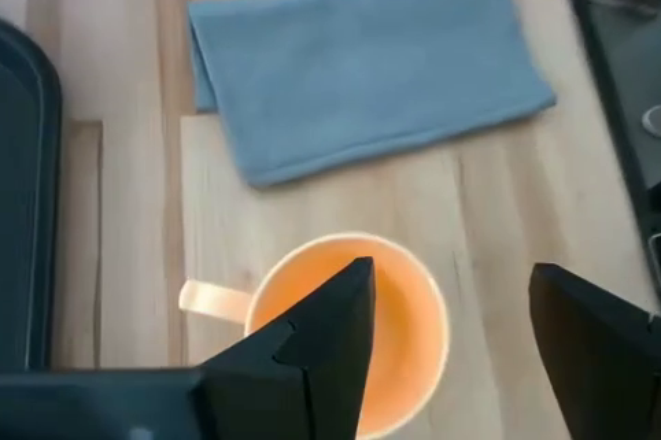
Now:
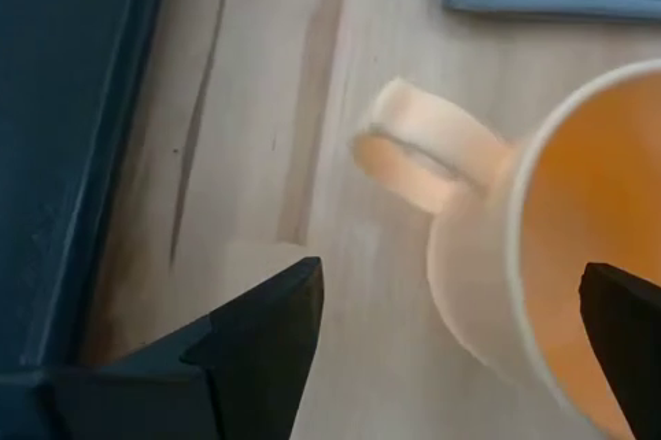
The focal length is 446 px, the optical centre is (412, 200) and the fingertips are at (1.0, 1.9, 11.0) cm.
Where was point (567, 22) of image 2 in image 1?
[342, 167]
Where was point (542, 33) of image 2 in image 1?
[326, 179]
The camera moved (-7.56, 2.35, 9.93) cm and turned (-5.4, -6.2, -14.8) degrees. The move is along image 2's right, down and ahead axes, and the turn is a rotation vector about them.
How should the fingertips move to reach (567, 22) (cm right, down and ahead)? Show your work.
Match in image 1: (342, 167)
Lens distortion: small
Without the rotation = (342, 167) rotated by (5.4, 6.2, 14.8) degrees = (406, 115)
Shift in x = 406 - 567 = -161 px
Pixels from centre = 406 - 412 = -6 px
Depth = (focal length × move right - pixels from centre × move ahead) / shift = (446 × (-7.56) - (-6) × 9.93) / (-161) = (-3371.76 - (-59.58)) / (-161) = -3312.18 / (-161) = 20.6 cm
Right of the camera = (x - centre x) × depth / focal length = (567 - 412) × 20.6 / 446 = 7.2 cm
Down from the camera = (y - centre y) × depth / focal length = (22 - 200) × 20.6 / 446 = -8.2 cm
From the fingertips = (right, down, depth) - fingertips = (7.2, -8.2, 20.6) - (1.0, 1.9, 11.0) = (6.2, -10.1, 9.6) cm
Would the fingertips close on that exact spot? no
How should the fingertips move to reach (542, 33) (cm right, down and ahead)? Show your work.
Match in image 1: (326, 179)
Lens distortion: small
Without the rotation = (326, 179) rotated by (5.4, 6.2, 14.8) degrees = (388, 122)
Shift in x = 388 - 542 = -154 px
Pixels from centre = 388 - 412 = -24 px
Depth = (focal length × move right - pixels from centre × move ahead) / shift = (446 × (-7.56) - (-24) × 9.93) / (-154) = (-3371.76 - (-238.32)) / (-154) = -3133.44 / (-154) = 20.3 cm
Right of the camera = (x - centre x) × depth / focal length = (542 - 412) × 20.3 / 446 = 5.9 cm
Down from the camera = (y - centre y) × depth / focal length = (33 - 200) × 20.3 / 446 = -7.6 cm
From the fingertips = (right, down, depth) - fingertips = (5.9, -7.6, 20.3) - (1.0, 1.9, 11.0) = (4.9, -9.5, 9.3) cm
Would the fingertips close on that exact spot? no
